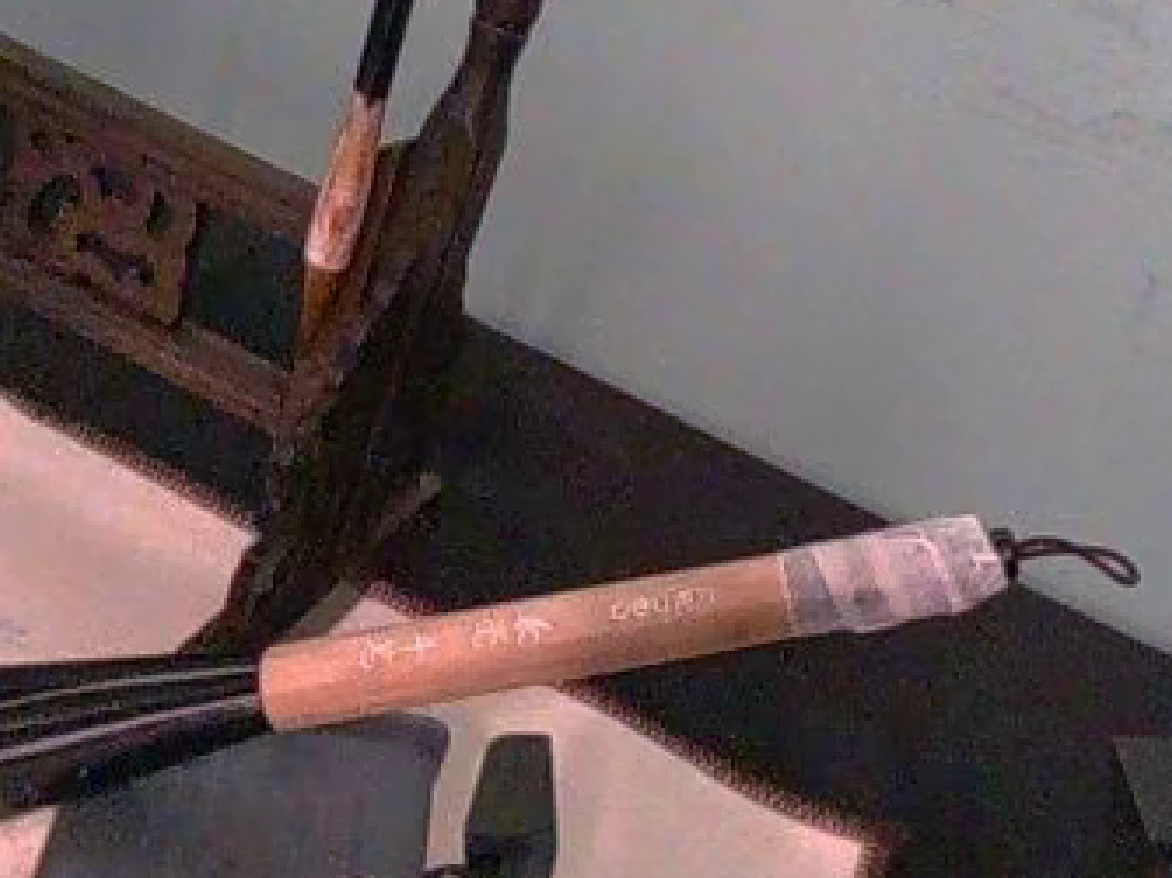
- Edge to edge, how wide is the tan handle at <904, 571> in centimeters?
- around 1.3 centimetres
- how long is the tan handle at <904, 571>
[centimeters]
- around 11.2 centimetres
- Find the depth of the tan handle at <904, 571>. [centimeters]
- around 20.7 centimetres
